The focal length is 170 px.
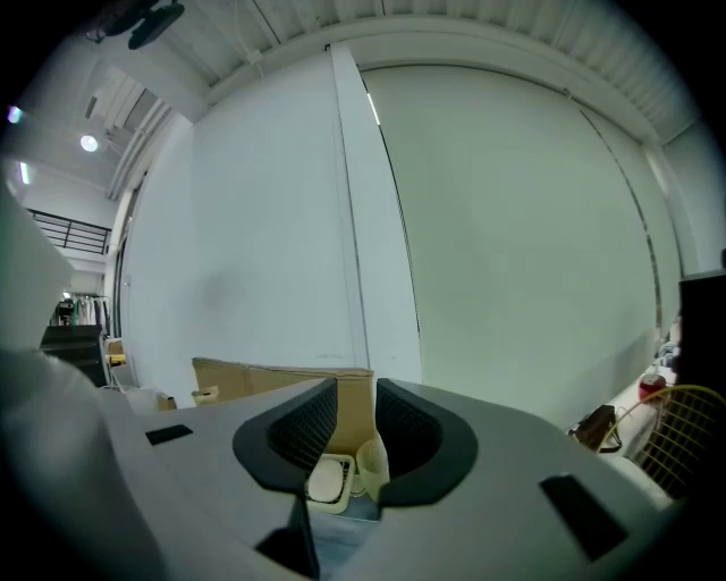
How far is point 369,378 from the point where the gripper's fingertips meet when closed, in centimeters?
20.3

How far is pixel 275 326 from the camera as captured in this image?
373 millimetres

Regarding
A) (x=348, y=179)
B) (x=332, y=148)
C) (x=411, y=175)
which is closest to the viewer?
(x=348, y=179)

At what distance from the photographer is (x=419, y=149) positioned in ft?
1.584

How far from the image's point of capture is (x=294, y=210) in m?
0.387

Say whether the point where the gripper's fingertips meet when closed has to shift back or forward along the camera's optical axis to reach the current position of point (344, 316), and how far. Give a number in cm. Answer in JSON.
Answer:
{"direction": "forward", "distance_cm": 23.5}

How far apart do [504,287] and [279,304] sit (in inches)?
23.56

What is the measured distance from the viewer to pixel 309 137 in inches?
15.86

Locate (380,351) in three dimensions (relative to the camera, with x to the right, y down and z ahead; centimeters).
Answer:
(3.2, 10.6, 29.7)

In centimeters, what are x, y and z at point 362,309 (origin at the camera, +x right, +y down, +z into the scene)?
(-0.1, 3.3, 32.5)

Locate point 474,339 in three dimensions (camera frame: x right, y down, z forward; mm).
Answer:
(307, 131, 413)

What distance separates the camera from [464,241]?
1.441 feet

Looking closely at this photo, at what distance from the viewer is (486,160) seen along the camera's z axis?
436mm

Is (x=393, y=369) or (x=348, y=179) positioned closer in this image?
(x=393, y=369)

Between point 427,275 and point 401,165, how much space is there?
15.08 inches

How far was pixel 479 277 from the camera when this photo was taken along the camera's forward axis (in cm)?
42.5

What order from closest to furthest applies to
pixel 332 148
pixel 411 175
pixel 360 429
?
pixel 360 429 < pixel 332 148 < pixel 411 175

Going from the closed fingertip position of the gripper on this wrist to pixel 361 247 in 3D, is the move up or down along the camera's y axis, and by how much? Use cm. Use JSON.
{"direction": "up", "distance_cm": 13.7}

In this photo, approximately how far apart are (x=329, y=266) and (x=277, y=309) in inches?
6.33

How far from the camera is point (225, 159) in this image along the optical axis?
47.4cm

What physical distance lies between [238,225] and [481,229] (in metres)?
0.715

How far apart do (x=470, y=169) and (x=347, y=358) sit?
67.8 centimetres

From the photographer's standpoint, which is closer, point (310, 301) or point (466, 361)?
point (310, 301)

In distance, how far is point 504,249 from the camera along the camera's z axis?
1.360 ft

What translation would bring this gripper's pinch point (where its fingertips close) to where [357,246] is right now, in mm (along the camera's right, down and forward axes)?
(-2, -139, 214)

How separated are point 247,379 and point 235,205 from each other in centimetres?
50.6

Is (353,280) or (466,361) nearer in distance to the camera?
(353,280)
